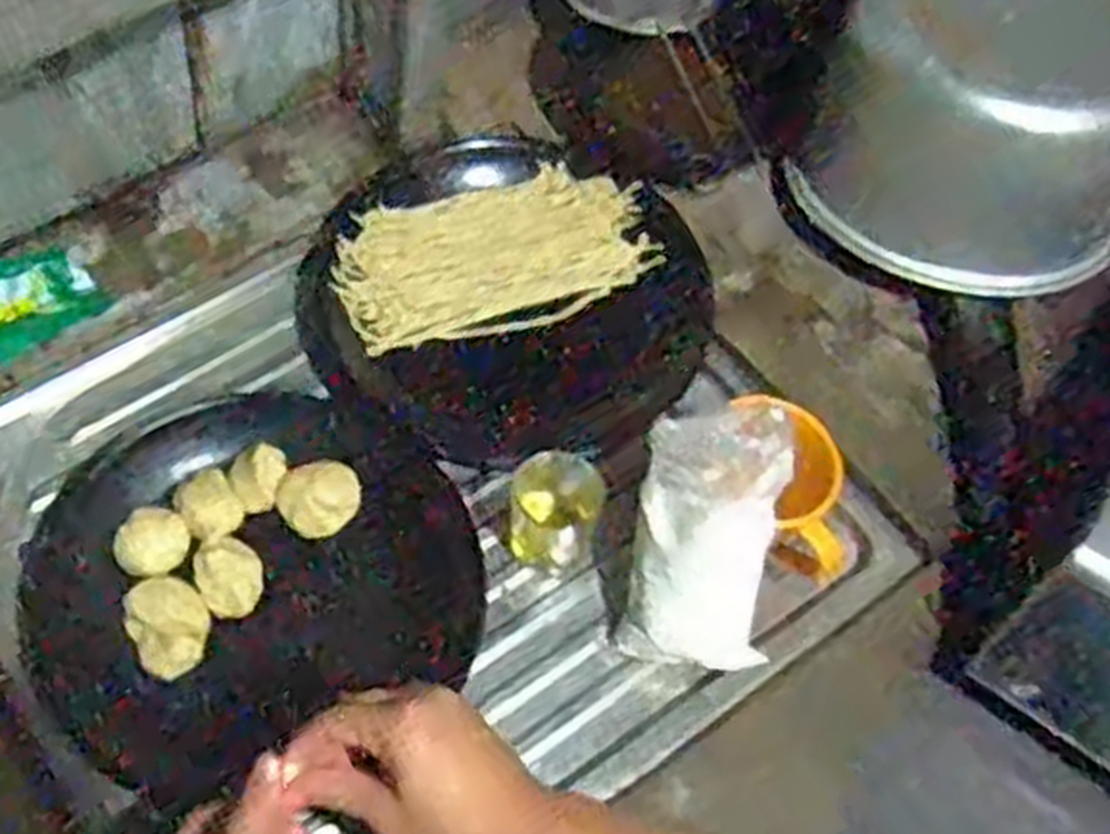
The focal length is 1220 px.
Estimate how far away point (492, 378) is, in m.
0.808
